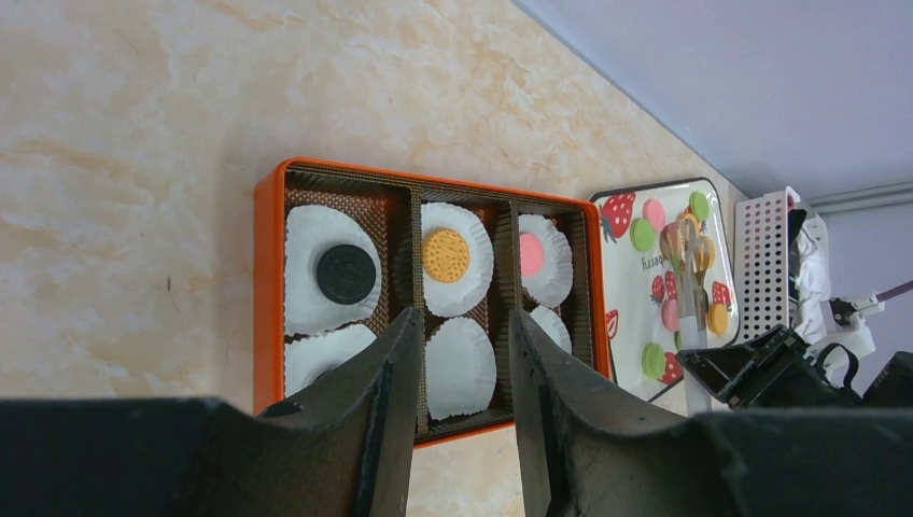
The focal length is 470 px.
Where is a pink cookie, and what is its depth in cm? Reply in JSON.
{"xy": [531, 245], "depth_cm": 47.7}
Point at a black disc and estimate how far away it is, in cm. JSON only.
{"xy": [347, 274], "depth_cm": 35.4}
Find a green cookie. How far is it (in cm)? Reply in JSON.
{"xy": [642, 228], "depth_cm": 61.7}
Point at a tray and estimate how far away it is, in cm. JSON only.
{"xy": [378, 196], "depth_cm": 37.3}
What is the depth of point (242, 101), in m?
0.333
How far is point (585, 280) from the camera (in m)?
0.481
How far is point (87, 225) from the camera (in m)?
0.273
